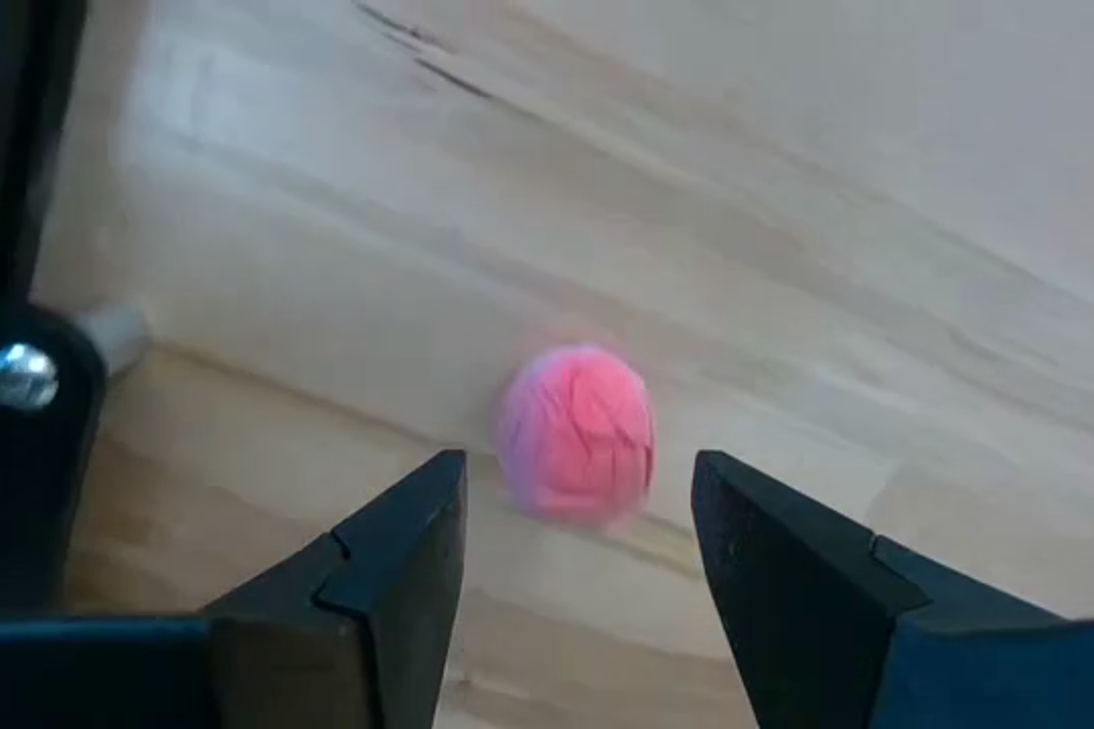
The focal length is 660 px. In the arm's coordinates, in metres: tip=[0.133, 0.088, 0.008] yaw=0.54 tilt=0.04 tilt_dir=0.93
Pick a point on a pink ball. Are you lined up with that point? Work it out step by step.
Pink ball: at (576, 430)
Where the gripper would land: (594, 483)
Error right in the image ≈ -0.003 m
Error up in the image ≈ 0.010 m
Image right, in the arm's axes = (cos(yaw), sin(yaw)) = (cos(0.54), sin(0.54)) = (0.858, 0.514)
Image up, in the arm's axes = (-sin(yaw), cos(yaw)) = (-0.514, 0.858)
Move = error right × image right + error up × image up = -0.003 × (0.858, 0.514) + 0.010 × (-0.514, 0.858) = (-0.008, 0.007) m
Goal = tip + move = (0.133, 0.088) + (-0.008, 0.007) = (0.125, 0.095) m
Distance to move = √((-0.008)² + 0.007²) = 0.011 m
Lined up (within 0.02 m)? 0.011 < 0.02, so yes
